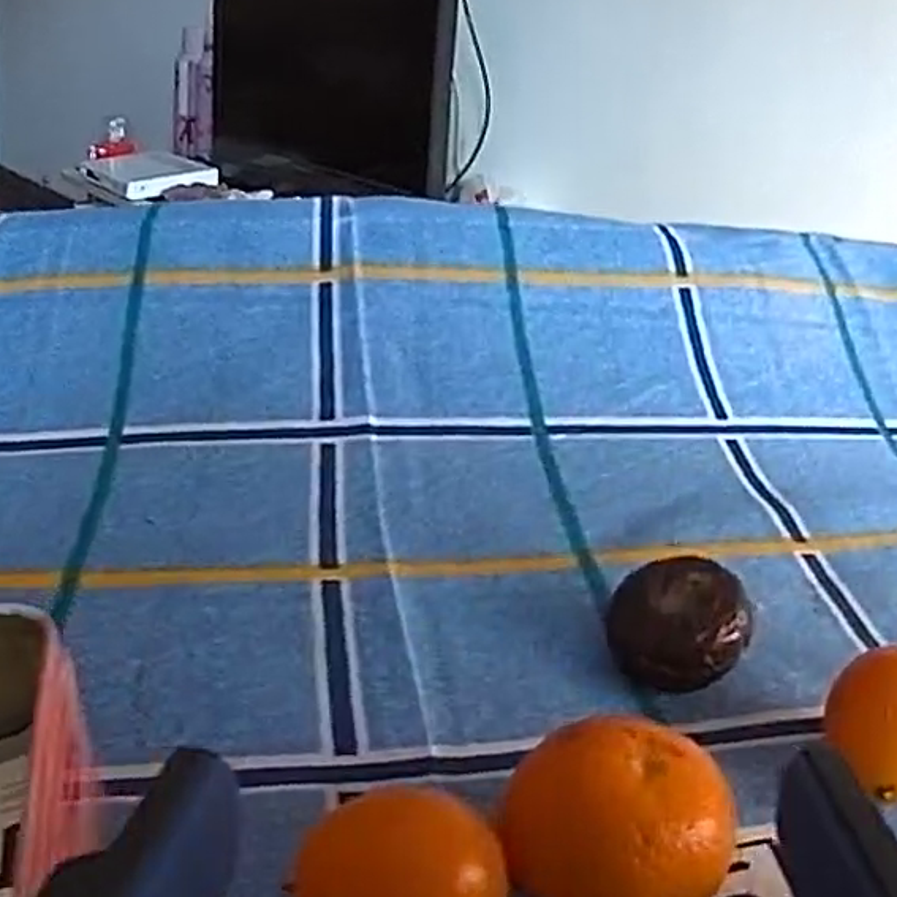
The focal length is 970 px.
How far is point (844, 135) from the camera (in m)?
1.209
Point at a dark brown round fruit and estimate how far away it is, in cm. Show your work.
Location: (676, 620)
Edge pixels: (606, 624), (752, 624)
Apparent size = 752 - 606 = 146 px
Physical size: about 3.8 cm
Distance from the camera = focal length * physical size / apparent size = 970 * 3.8 / 146 = 25.2 cm
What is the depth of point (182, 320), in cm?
35.6
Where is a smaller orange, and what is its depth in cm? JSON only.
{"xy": [404, 870], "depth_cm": 16.2}
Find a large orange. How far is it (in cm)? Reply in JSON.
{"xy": [614, 820], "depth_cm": 17.1}
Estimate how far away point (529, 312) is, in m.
0.391
